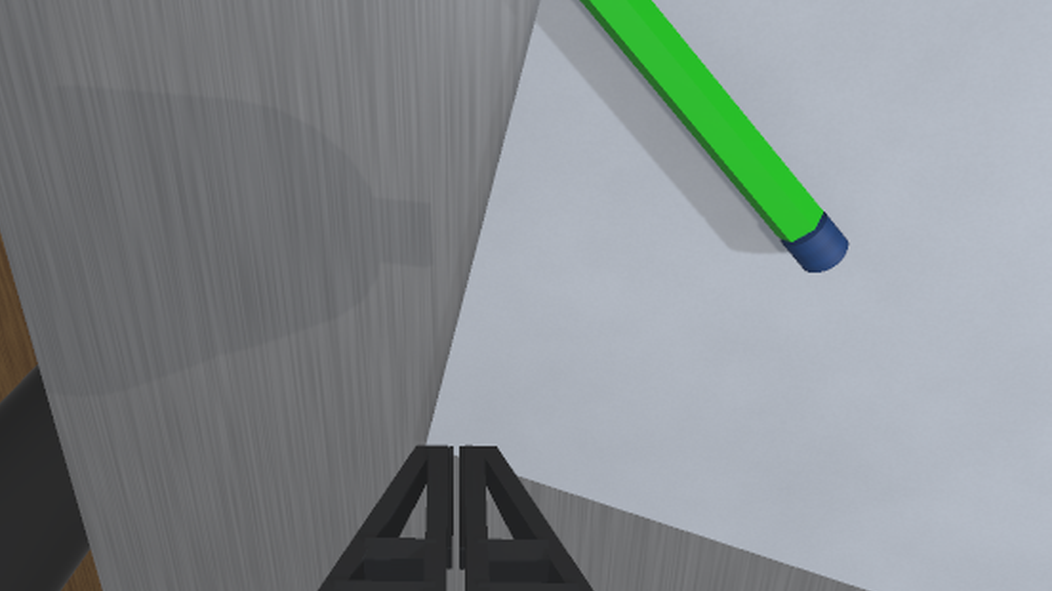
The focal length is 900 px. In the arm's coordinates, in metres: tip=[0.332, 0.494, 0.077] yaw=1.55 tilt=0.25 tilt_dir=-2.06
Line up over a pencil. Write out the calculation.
Pencil: pixel (688, 88)
Going straight down, the gripper lands at: (546, 162)
Gap right in the picture ≈ 0.027 m
Gap up in the picture ≈ 0.024 m
Picture right, in the arm's axes = (cos(yaw), sin(yaw)) = (cos(1.55), sin(1.55)) = (0.021, 1.000)
Picture up, in the arm's axes = (-sin(yaw), cos(yaw)) = (-1.000, 0.021)
Move = gap right * picture right + gap up * picture up = 0.027 * (0.021, 1.000) + 0.024 * (-1.000, 0.021) = (-0.023, 0.028) m
New position = tip + move = (0.332, 0.494) + (-0.023, 0.028) = (0.309, 0.522) m
Distance to move = sqrt((-0.023)^2 + 0.028^2) = 0.036 m
Lined up to begin with (within 0.02 m)? 0.036 >= 0.02, so no
